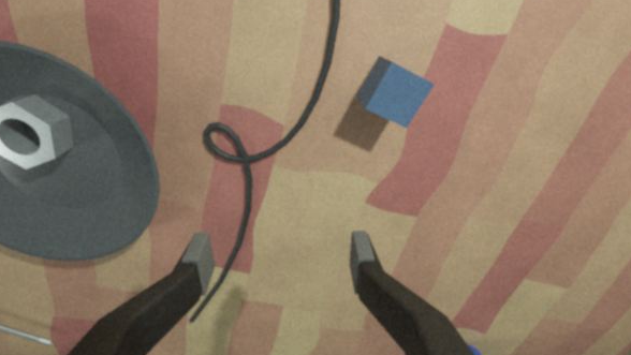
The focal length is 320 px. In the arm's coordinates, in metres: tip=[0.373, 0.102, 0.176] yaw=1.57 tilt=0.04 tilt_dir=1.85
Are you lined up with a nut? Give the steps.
Nut: pixel (16, 137)
Going straight down, the gripper lands at: (284, 151)
Gap right in the image ≈ -0.175 m
Gap up in the image ≈ 0.021 m
Image right, in the arm's axes = (cos(yaw), sin(yaw)) = (cos(1.57), sin(1.57)) = (0.001, 1.000)
Image up, in the arm's axes = (-sin(yaw), cos(yaw)) = (-1.000, 0.001)
Move = gap right * image right + gap up * image up = -0.175 * (0.001, 1.000) + 0.021 * (-1.000, 0.001) = (-0.021, -0.175) m
Goal = tip + move = (0.373, 0.102) + (-0.021, -0.175) = (0.352, -0.073) m
Length of the move = sqrt((-0.021)^2 + (-0.175)^2) = 0.176 m
Lined up (within 0.02 m)? 0.176 >= 0.02, so no
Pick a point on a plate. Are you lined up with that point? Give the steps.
Plate: pixel (65, 189)
Going straight down, the gripper lands at: (284, 151)
Gap right in the image ≈ -0.163 m
Gap up in the image ≈ -0.024 m
Image right, in the arm's axes = (cos(yaw), sin(yaw)) = (cos(1.57), sin(1.57)) = (0.001, 1.000)
Image up, in the arm's axes = (-sin(yaw), cos(yaw)) = (-1.000, 0.001)
Move = gap right * image right + gap up * image up = -0.163 * (0.001, 1.000) + (-0.024) * (-1.000, 0.001) = (0.024, -0.163) m
Goal = tip + move = (0.373, 0.102) + (0.024, -0.163) = (0.397, -0.061) m
Length of the move = sqrt(0.024^2 + (-0.163)^2) = 0.165 m
Lined up (within 0.02 m)? 0.165 >= 0.02, so no
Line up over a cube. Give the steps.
Cube: pixel (394, 91)
Going straight down, the gripper lands at: (284, 151)
Gap right in the image ≈ 0.067 m
Gap up in the image ≈ 0.049 m
Image right, in the arm's axes = (cos(yaw), sin(yaw)) = (cos(1.57), sin(1.57)) = (0.001, 1.000)
Image up, in the arm's axes = (-sin(yaw), cos(yaw)) = (-1.000, 0.001)
Move = gap right * image right + gap up * image up = 0.067 * (0.001, 1.000) + 0.049 * (-1.000, 0.001) = (-0.049, 0.067) m
Goal = tip + move = (0.373, 0.102) + (-0.049, 0.067) = (0.324, 0.169) m
Length of the move = sqrt((-0.049)^2 + 0.067^2) = 0.083 m
Lined up to begin with (within 0.02 m)? 0.083 >= 0.02, so no
